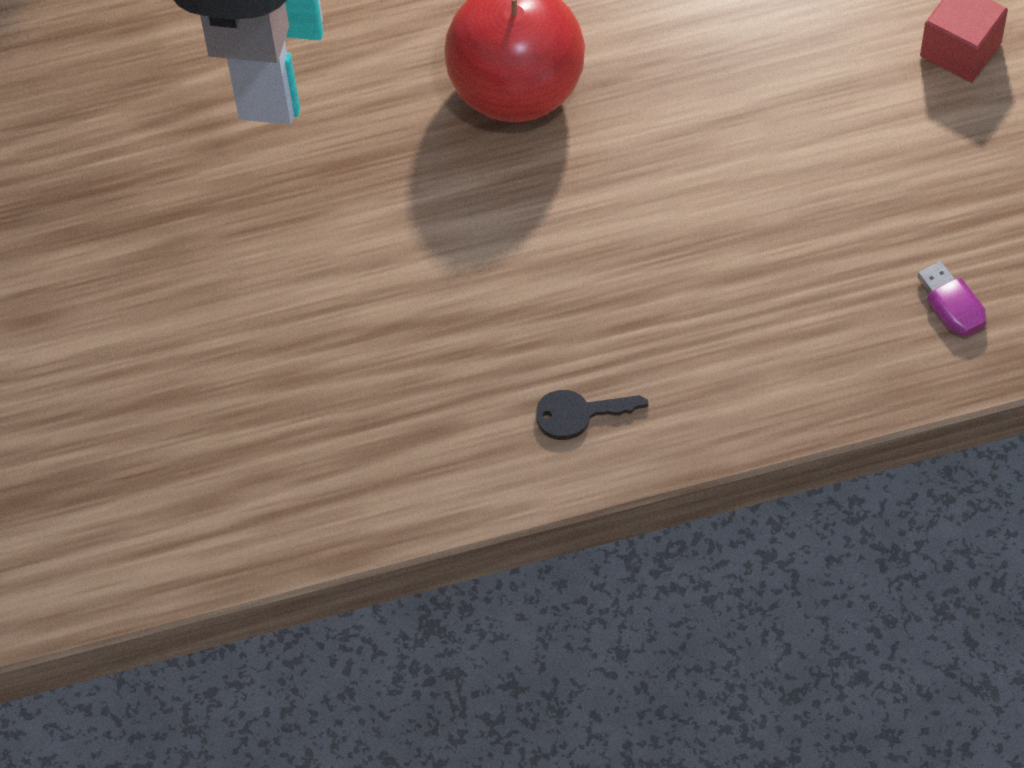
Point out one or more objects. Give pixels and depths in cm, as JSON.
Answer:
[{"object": "USB stick", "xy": [953, 300], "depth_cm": 153.5}, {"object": "cube", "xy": [963, 35], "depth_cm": 158.5}]

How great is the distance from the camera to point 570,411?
151.3cm

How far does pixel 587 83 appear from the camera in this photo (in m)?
1.606

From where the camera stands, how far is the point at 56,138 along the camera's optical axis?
5.224 feet

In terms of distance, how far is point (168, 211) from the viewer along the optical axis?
1.572 meters

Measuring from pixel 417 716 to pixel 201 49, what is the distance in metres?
0.946

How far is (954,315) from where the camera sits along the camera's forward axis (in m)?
1.531

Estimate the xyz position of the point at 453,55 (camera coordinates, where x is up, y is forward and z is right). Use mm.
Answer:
(145, 1565, -26)

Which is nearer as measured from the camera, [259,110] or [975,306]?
[259,110]

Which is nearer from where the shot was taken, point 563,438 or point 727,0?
point 563,438

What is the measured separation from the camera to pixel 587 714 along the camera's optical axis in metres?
2.478

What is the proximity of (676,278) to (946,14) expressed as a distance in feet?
0.577

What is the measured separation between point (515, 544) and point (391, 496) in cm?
5.6

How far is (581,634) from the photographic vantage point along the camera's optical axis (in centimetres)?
251.0

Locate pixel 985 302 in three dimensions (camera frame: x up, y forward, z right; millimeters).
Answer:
(35, 1544, 206)

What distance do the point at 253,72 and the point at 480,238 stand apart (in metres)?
0.188

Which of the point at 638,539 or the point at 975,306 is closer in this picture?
the point at 975,306

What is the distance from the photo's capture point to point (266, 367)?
5.018 ft
